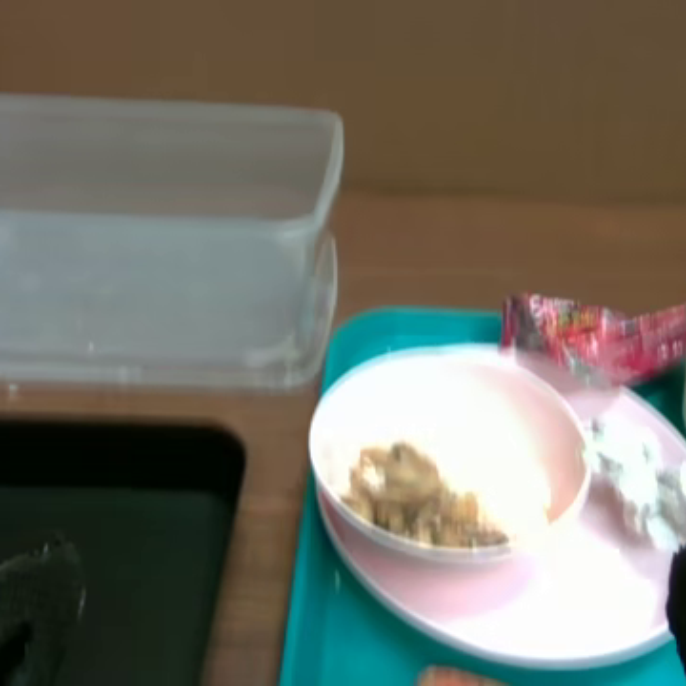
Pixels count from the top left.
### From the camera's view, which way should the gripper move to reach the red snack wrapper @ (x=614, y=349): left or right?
right

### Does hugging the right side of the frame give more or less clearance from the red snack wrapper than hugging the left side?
less

